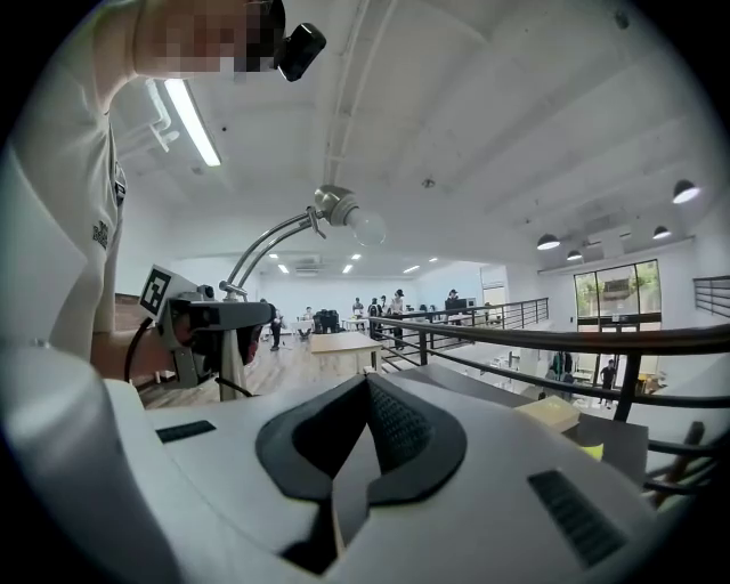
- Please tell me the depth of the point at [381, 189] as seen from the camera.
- 322.8 centimetres
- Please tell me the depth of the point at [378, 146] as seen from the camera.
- 225.8 centimetres
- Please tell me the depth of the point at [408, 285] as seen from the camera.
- 573.9 centimetres
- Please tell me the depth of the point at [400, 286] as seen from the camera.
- 566.5 centimetres
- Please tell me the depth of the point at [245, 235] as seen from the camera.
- 254.2 centimetres
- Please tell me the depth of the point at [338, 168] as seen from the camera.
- 248.0 centimetres
